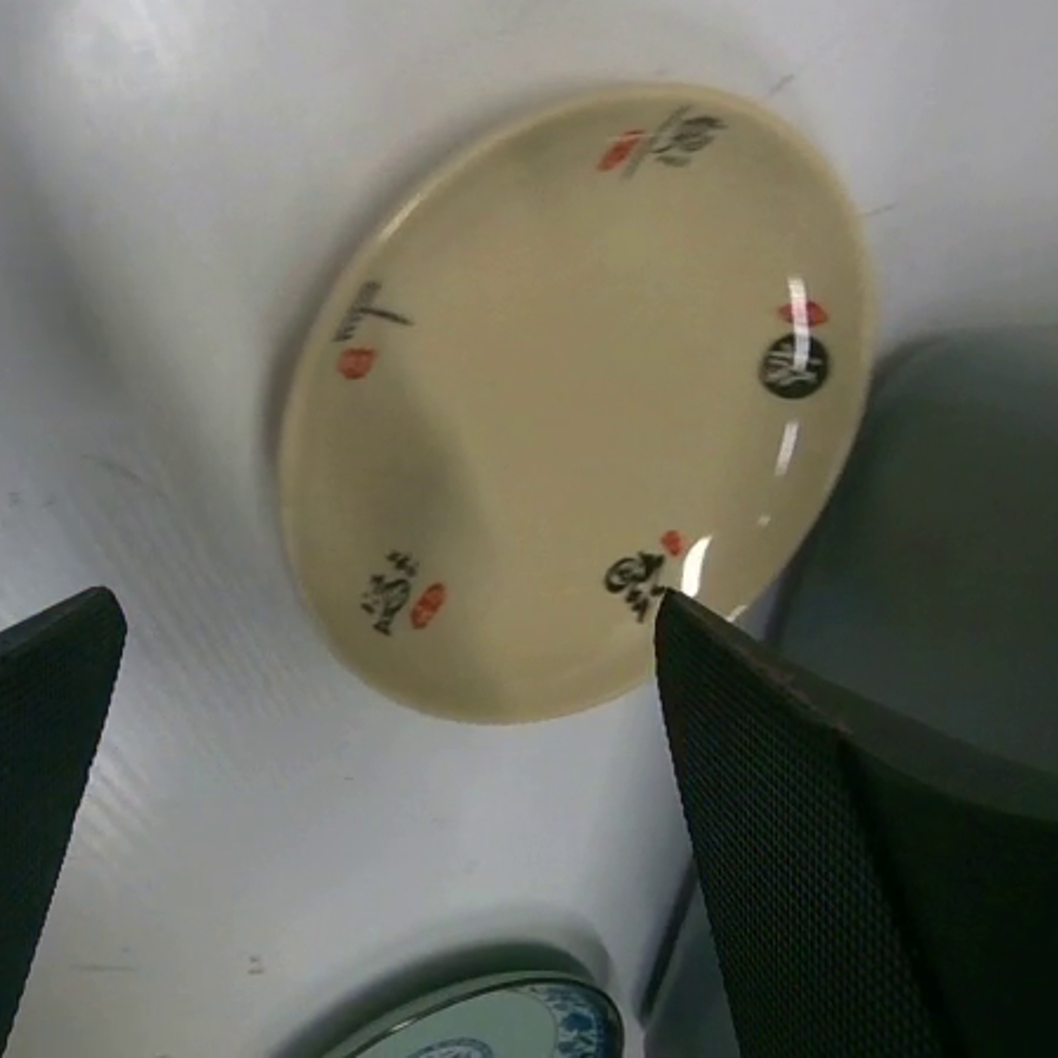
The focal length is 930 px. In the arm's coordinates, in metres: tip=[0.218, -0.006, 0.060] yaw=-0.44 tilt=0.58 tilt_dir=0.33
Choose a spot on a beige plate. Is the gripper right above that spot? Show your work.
Beige plate: at (578, 397)
Going straight down, the gripper lands at: (299, 492)
Offset right in the image ≈ 0.071 m
Offset up in the image ≈ 0.005 m
Image right, in the arm's axes = (cos(yaw), sin(yaw)) = (cos(-0.44), sin(-0.44)) = (0.905, -0.426)
Image up, in the arm's axes = (-sin(yaw), cos(yaw)) = (0.426, 0.905)
Move = offset right × image right + offset up × image up = 0.071 × (0.905, -0.426) + 0.005 × (0.426, 0.905) = (0.066, -0.026) m
Target = tip + move = (0.218, -0.006) + (0.066, -0.026) = (0.284, -0.032) m
Length of the move = √(0.066² + (-0.026)²) = 0.071 m
Lined up (within 0.02 m)? 0.071 ≥ 0.02, so no
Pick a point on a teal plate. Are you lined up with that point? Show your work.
Teal plate: at (521, 1012)
Going straight down, the gripper lands at: (299, 492)
Offset right in the image ≈ 0.070 m
Offset up in the image ≈ -0.227 m
Image right, in the arm's axes = (cos(yaw), sin(yaw)) = (cos(-0.44), sin(-0.44)) = (0.905, -0.426)
Image up, in the arm's axes = (-sin(yaw), cos(yaw)) = (0.426, 0.905)
Move = offset right × image right + offset up × image up = 0.070 × (0.905, -0.426) + (-0.227) × (0.426, 0.905) = (-0.033, -0.235) m
Target = tip + move = (0.218, -0.006) + (-0.033, -0.235) = (0.185, -0.241) m
Length of the move = √((-0.033)² + (-0.235)²) = 0.237 m
Lined up (within 0.02 m)? 0.237 ≥ 0.02, so no
